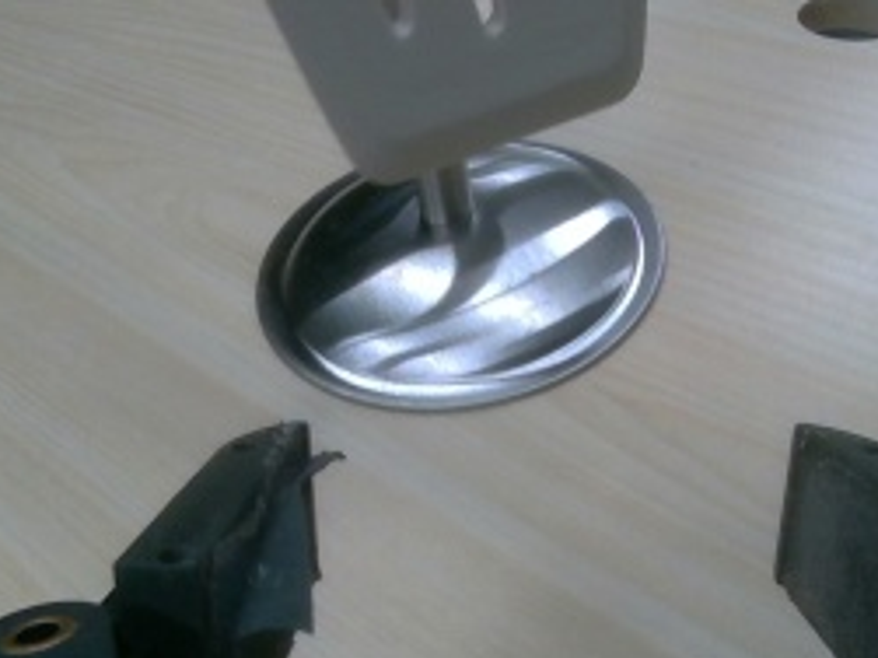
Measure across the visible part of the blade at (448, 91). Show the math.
True span: about 5.5 cm
Endpoints: (313, 91), (627, 91)
Apparent span = 627 - 313 = 314 px
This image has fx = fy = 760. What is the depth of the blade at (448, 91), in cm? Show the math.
Distance from the camera = focal length * true span / apparent span = 760 * 5.5 / 314 = 13.3 cm
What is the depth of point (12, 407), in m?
0.261
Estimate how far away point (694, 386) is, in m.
0.232
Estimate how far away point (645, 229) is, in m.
0.271
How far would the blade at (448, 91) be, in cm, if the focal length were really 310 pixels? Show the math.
Distance from the camera = focal length * true span / apparent span = 310 * 5.5 / 314 = 5.4 cm
